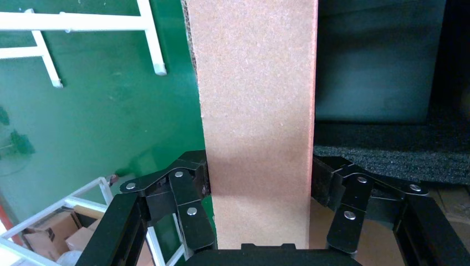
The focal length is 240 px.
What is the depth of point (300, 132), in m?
0.122
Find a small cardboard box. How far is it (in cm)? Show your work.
Position in the image: (256, 110)
Edges: (203, 124), (313, 124)
Size in the image = 313 - 203 = 110 px
True size ≈ 5.8 cm
Depth = focal length · true size / size in the image = 240 · 5.8 / 110 = 12.7 cm
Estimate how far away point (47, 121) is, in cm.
203.7
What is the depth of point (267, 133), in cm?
12.7
